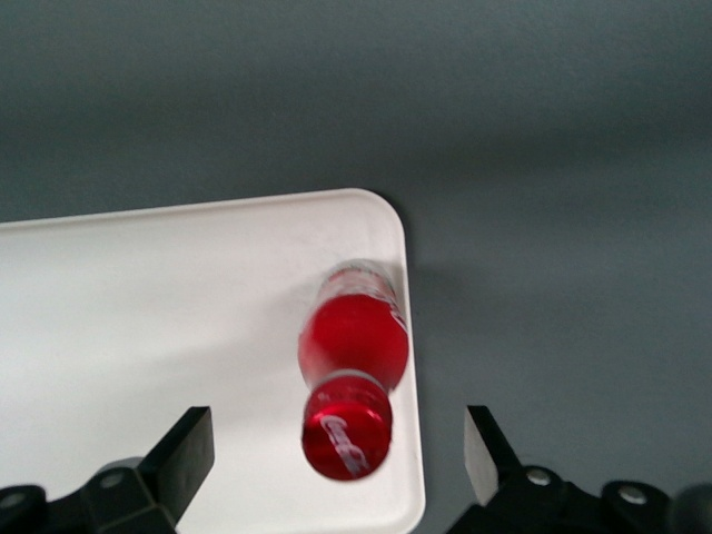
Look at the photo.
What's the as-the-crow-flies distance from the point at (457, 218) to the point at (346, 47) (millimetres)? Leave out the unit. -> 135
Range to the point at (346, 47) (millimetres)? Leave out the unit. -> 277
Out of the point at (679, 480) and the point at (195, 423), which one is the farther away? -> point at (679, 480)
